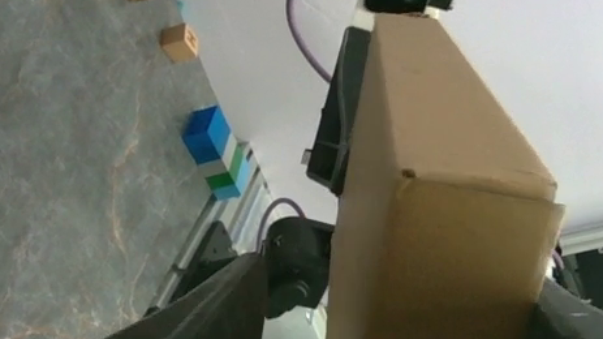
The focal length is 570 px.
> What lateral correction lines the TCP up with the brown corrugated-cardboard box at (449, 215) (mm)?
13 millimetres right
